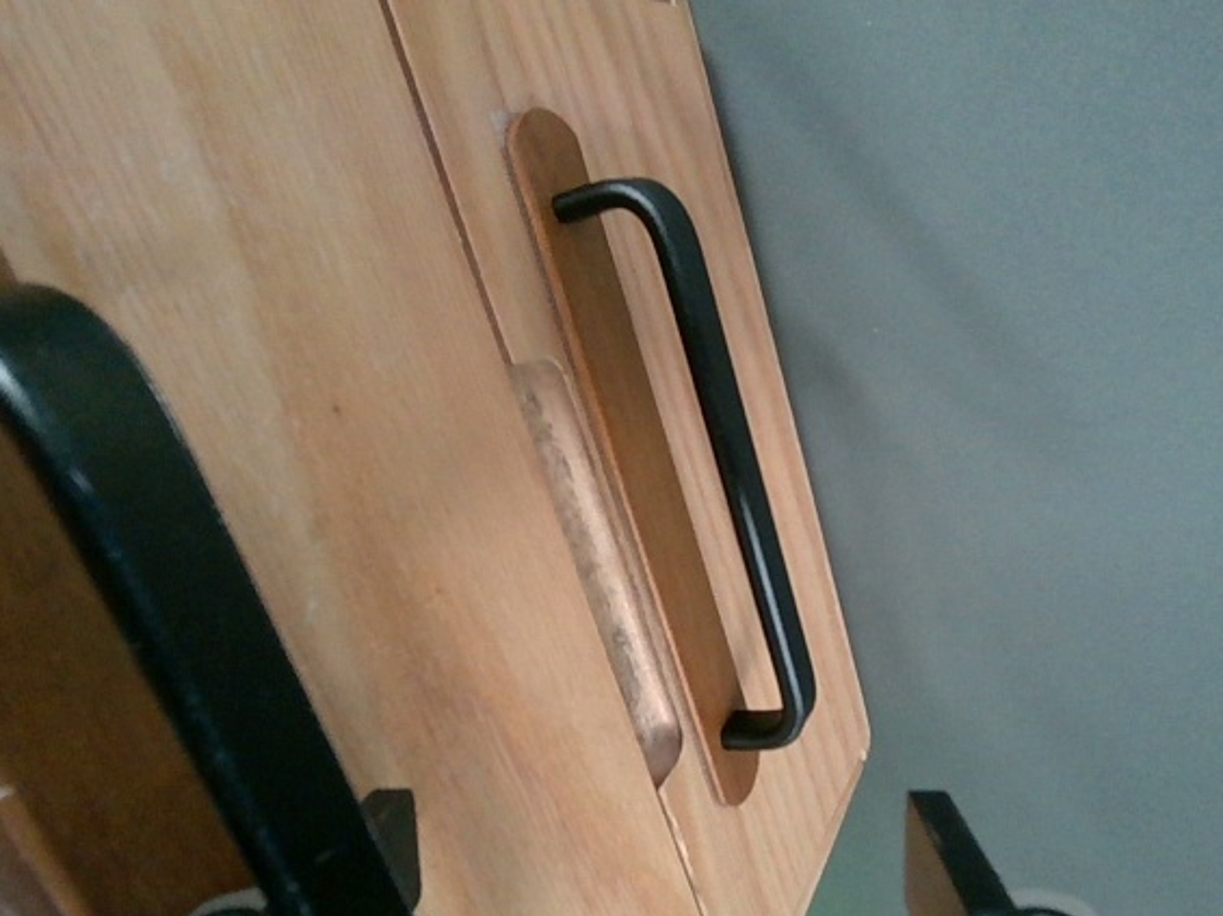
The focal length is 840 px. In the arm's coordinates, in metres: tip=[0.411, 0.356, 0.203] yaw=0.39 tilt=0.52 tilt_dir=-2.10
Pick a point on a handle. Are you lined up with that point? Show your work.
Handle: pixel (752, 730)
Going straight down, the gripper lands at: (904, 438)
Gap right in the picture ≈ -0.014 m
Gap up in the picture ≈ -0.054 m
Picture right, in the arm's axes = (cos(yaw), sin(yaw)) = (cos(0.39), sin(0.39)) = (0.925, 0.380)
Picture up, in the arm's axes = (-sin(yaw), cos(yaw)) = (-0.380, 0.925)
Move = gap right × picture right + gap up × picture up = -0.014 × (0.925, 0.380) + (-0.054) × (-0.380, 0.925) = (0.008, -0.055) m
Goal = tip + move = (0.411, 0.356) + (0.008, -0.055) = (0.419, 0.301) m
Distance to move = √(0.008² + (-0.055)²) = 0.056 m
Lined up (within 0.02 m)? 0.056 ≥ 0.02, so no
